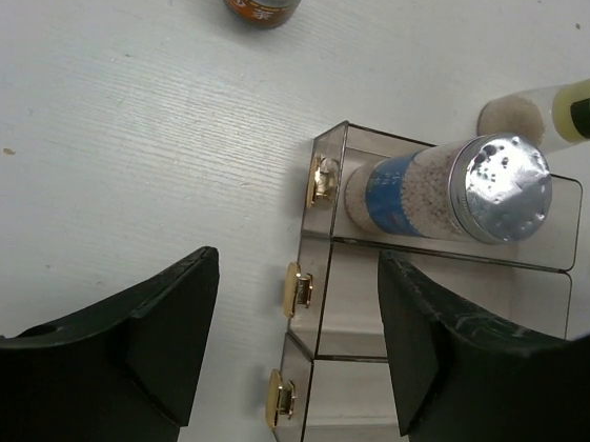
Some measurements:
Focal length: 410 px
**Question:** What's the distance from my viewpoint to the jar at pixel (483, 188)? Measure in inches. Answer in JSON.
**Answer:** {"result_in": 8.0}

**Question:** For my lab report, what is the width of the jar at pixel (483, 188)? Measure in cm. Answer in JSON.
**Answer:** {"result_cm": 5.2}

